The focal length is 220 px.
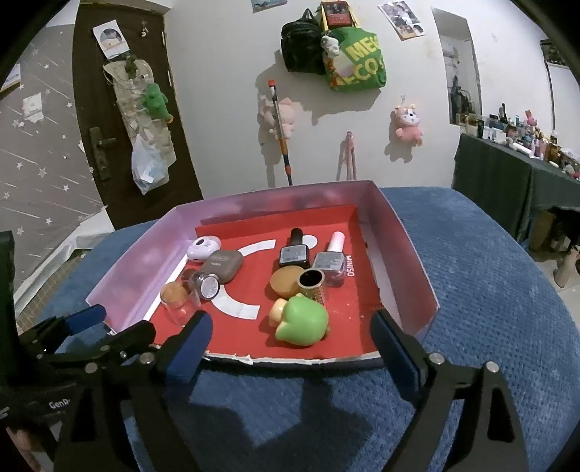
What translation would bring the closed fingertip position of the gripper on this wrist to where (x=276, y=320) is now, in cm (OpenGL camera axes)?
(-1.3, -1.8, -4.6)

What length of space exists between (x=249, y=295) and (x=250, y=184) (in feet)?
4.387

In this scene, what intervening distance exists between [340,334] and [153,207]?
3.914 ft

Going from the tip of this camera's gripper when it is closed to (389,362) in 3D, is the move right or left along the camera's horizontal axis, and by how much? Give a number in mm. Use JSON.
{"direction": "right", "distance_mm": 41}

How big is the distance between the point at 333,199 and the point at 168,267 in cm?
26.8

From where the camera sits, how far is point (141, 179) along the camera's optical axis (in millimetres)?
842

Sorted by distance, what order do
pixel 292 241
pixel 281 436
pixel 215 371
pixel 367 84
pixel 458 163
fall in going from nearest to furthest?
1. pixel 281 436
2. pixel 215 371
3. pixel 292 241
4. pixel 367 84
5. pixel 458 163

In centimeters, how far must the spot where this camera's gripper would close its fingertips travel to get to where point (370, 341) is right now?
8.2

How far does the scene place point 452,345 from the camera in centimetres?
14.1

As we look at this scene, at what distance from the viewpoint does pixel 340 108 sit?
1070mm

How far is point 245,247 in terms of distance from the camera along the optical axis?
31.5 cm

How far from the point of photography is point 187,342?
7.9 centimetres

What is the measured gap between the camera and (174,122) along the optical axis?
1129mm

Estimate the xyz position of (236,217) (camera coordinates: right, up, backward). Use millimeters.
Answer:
(-83, 53, -332)

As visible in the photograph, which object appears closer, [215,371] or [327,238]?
[215,371]

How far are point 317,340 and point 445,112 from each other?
1537 mm

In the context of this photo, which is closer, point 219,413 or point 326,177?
point 219,413

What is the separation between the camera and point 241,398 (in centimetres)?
14.4

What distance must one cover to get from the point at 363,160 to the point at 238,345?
1337 millimetres

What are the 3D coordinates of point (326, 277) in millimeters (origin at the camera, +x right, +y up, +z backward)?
(35, -25, -219)

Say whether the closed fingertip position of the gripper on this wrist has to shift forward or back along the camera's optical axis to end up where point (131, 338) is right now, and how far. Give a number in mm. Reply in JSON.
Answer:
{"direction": "back", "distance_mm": 20}

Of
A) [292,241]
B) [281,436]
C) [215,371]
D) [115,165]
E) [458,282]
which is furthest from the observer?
[115,165]

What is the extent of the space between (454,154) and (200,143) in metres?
1.713

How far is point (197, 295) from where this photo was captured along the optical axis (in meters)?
0.222

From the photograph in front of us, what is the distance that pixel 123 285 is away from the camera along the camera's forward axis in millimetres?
223

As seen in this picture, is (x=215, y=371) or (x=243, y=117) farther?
(x=243, y=117)

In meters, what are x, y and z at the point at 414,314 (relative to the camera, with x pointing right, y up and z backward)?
(0.089, -0.045, -0.138)
